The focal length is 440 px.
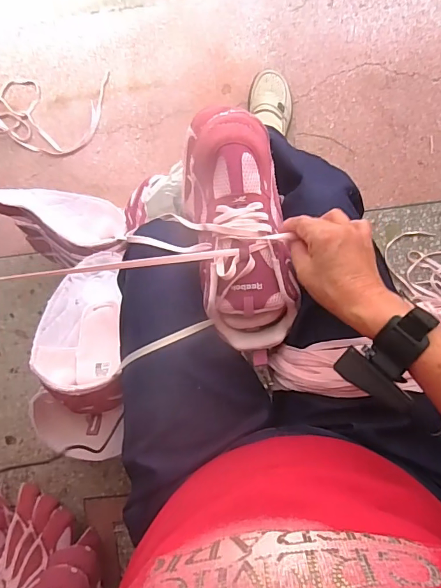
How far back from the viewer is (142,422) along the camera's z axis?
49.5 centimetres

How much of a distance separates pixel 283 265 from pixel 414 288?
1.739 feet

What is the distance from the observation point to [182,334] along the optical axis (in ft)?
1.615

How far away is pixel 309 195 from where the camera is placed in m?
0.516

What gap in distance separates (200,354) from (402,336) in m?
0.219

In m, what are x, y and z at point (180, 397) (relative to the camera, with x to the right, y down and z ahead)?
(-0.043, 0.113, 0.482)

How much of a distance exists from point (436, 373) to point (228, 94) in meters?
0.791

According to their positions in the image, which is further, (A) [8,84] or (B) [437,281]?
(A) [8,84]

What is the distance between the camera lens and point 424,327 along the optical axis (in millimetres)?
339

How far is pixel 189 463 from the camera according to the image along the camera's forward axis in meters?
0.472

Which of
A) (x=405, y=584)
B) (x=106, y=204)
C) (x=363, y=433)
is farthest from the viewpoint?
(x=106, y=204)

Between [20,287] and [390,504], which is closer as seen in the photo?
[390,504]

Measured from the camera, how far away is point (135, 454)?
492 mm

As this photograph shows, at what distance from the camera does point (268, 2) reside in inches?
37.51

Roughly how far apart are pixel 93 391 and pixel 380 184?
69.0cm

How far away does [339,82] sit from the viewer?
3.009 feet

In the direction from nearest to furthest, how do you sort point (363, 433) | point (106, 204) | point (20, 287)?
point (363, 433)
point (106, 204)
point (20, 287)

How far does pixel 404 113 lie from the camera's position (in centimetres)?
90.5

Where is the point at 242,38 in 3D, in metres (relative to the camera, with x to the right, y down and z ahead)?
(0.050, -0.563, 0.947)

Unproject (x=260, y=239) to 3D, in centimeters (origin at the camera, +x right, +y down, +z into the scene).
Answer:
(4.3, -5.9, 46.5)

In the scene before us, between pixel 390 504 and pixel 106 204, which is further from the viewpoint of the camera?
pixel 106 204

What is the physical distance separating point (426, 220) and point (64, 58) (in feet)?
2.848

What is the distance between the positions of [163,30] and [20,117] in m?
0.376
